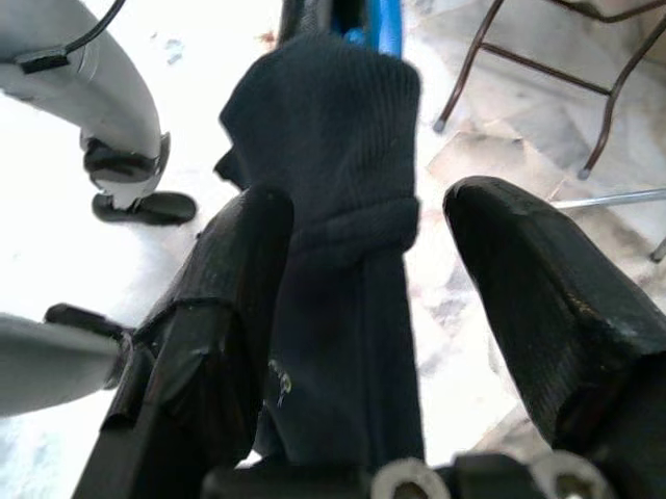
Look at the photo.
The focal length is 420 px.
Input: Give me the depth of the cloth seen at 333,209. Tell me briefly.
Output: The distance from the camera to the cloth seen at 333,209 is 0.10 meters.
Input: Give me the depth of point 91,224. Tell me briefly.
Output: The distance from the camera to point 91,224 is 0.81 meters.
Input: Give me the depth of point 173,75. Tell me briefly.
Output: The distance from the camera to point 173,75 is 0.94 meters.
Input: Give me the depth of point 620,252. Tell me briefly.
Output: The distance from the camera to point 620,252 is 1.07 meters.
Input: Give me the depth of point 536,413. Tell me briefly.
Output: The distance from the camera to point 536,413 is 0.07 meters.
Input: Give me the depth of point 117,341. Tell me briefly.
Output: The distance from the camera to point 117,341 is 0.47 meters.
